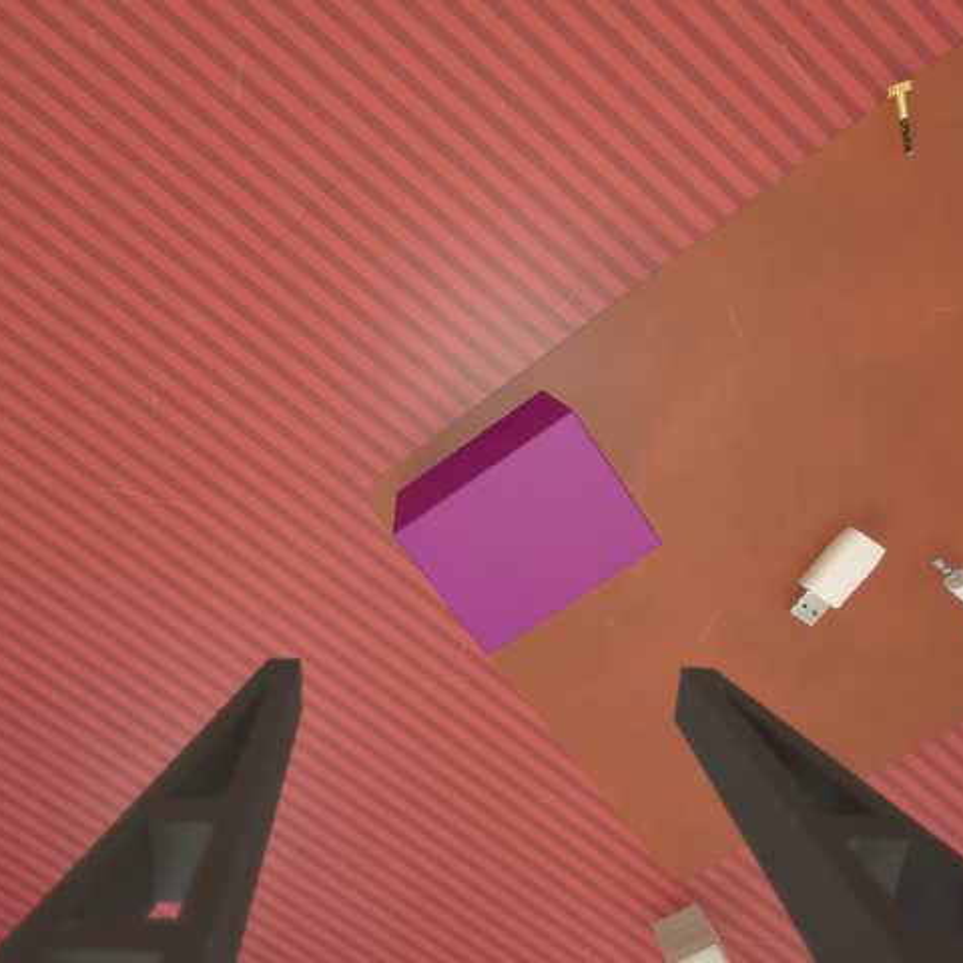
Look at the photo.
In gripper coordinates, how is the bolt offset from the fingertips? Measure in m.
right by 0.160, up by 0.109, forward by 0.191
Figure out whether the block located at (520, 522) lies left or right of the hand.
right
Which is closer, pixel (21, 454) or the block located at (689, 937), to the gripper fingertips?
pixel (21, 454)
